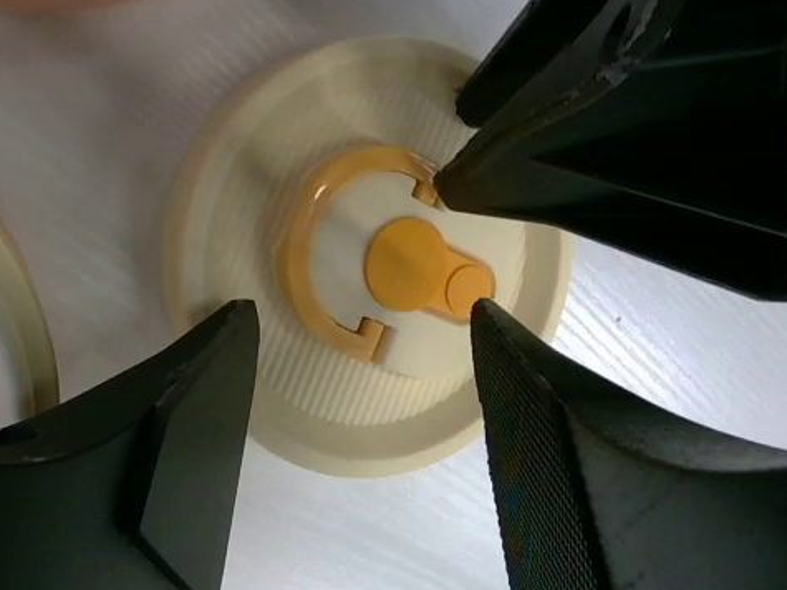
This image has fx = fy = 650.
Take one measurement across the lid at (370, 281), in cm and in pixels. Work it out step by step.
True size ≈ 11.5 cm
Edge pixels: (264, 78), (457, 448)
Size in pixels = sqrt((457 - 264)^2 + (448 - 78)^2) = 417 px
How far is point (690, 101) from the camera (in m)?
0.11
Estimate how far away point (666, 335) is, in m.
0.24
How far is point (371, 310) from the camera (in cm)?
16.6
